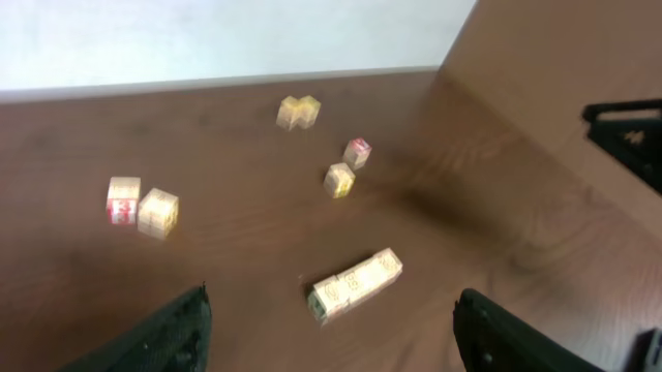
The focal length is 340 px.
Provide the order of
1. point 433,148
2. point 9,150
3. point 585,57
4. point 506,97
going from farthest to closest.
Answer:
point 506,97
point 585,57
point 433,148
point 9,150

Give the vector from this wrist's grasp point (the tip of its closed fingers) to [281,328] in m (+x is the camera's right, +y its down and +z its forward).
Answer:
(-0.053, 0.114, 0.255)

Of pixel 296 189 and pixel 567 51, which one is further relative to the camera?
pixel 567 51

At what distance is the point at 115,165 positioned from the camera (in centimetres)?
41.9

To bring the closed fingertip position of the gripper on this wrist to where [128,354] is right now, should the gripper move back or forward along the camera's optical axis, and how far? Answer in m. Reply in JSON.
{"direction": "back", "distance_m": 0.036}

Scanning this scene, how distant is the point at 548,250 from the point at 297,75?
0.592m

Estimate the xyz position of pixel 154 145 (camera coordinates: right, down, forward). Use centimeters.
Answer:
(-24.8, -5.7, 46.2)

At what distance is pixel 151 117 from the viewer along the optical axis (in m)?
0.497

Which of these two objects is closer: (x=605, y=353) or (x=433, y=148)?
(x=605, y=353)

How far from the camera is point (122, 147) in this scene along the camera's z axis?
442 mm

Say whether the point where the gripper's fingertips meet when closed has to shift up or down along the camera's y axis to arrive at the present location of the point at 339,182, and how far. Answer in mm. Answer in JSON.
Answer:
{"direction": "up", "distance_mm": 40}

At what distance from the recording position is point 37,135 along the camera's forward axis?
410 mm

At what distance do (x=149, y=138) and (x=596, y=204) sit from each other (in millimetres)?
933

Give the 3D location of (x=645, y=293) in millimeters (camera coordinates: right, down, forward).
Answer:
(564, 194, 601)

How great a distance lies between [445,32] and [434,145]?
408 mm

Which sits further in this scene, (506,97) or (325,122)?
(506,97)

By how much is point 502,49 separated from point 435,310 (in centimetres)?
77.0

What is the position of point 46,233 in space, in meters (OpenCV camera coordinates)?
(-0.293, 0.047, 0.338)

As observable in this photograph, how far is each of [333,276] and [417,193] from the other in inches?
9.57

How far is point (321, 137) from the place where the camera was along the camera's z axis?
60.0 centimetres

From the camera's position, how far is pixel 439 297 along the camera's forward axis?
445 mm

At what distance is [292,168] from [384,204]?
0.156 m

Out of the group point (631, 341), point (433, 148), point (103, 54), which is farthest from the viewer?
point (433, 148)

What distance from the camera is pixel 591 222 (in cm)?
71.1

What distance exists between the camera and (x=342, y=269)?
0.426 metres

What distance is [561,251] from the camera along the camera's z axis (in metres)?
0.604

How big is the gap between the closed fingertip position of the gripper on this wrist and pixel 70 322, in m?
0.317
